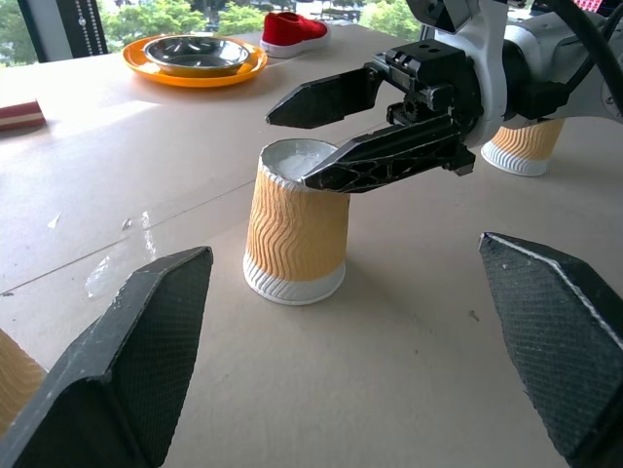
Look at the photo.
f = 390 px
**Question:** is pixel (178, 38) further away than 30 cm from cam
**Answer:** yes

**Question:** What's the range from the camera to pixel (71, 214)? In cm, please. Just the number.
**Answer:** 29.8

**Question:** What depth does the camera see pixel (412, 49) at? In cm, please. Just the number.
**Answer:** 20.7

**Question:** Which of these two is further from the camera: pixel (270, 30), pixel (446, 202)?
**Answer:** pixel (270, 30)

**Question:** If I'm looking through this camera, how far away is pixel (32, 331)? In cm, please. Just the number.
**Answer:** 21.6

